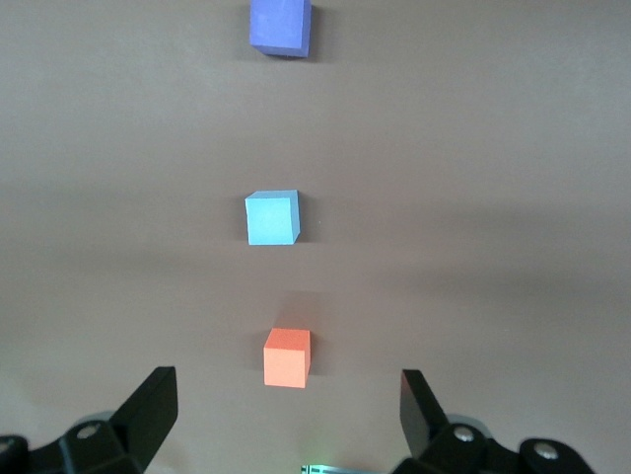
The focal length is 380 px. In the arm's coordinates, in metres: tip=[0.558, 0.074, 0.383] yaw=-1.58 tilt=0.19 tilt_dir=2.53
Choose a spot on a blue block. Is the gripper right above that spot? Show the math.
Blue block: pixel (279, 22)
Going straight down, the gripper lands at: (337, 206)
Gap right in the image ≈ -0.062 m
Gap up in the image ≈ 0.219 m
Image right, in the arm's axes = (cos(yaw), sin(yaw)) = (cos(-1.58), sin(-1.58)) = (-0.009, -1.000)
Image up, in the arm's axes = (-sin(yaw), cos(yaw)) = (1.000, -0.009)
Move = gap right × image right + gap up × image up = -0.062 × (-0.009, -1.000) + 0.219 × (1.000, -0.009) = (0.220, 0.060) m
Target = tip + move = (0.558, 0.074) + (0.220, 0.060) = (0.778, 0.134) m
Distance to move = √(0.220² + 0.060²) = 0.228 m
Lined up (within 0.02 m)? 0.228 ≥ 0.02, so no
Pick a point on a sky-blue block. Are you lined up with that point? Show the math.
Sky-blue block: pixel (272, 212)
Going straight down, the gripper lands at: (337, 206)
Gap right in the image ≈ -0.080 m
Gap up in the image ≈ 0.002 m
Image right, in the arm's axes = (cos(yaw), sin(yaw)) = (cos(-1.58), sin(-1.58)) = (-0.009, -1.000)
Image up, in the arm's axes = (-sin(yaw), cos(yaw)) = (1.000, -0.009)
Move = gap right × image right + gap up × image up = -0.080 × (-0.009, -1.000) + 0.002 × (1.000, -0.009) = (0.003, 0.080) m
Target = tip + move = (0.558, 0.074) + (0.003, 0.080) = (0.561, 0.154) m
Distance to move = √(0.003² + 0.080²) = 0.080 m
Lined up (within 0.02 m)? 0.080 ≥ 0.02, so no
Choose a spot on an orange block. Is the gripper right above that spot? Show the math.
Orange block: pixel (288, 346)
Going straight down, the gripper lands at: (337, 206)
Gap right in the image ≈ -0.069 m
Gap up in the image ≈ -0.201 m
Image right, in the arm's axes = (cos(yaw), sin(yaw)) = (cos(-1.58), sin(-1.58)) = (-0.009, -1.000)
Image up, in the arm's axes = (-sin(yaw), cos(yaw)) = (1.000, -0.009)
Move = gap right × image right + gap up × image up = -0.069 × (-0.009, -1.000) + (-0.201) × (1.000, -0.009) = (-0.200, 0.071) m
Target = tip + move = (0.558, 0.074) + (-0.200, 0.071) = (0.358, 0.145) m
Distance to move = √((-0.200)² + 0.071²) = 0.212 m
Lined up (within 0.02 m)? 0.212 ≥ 0.02, so no
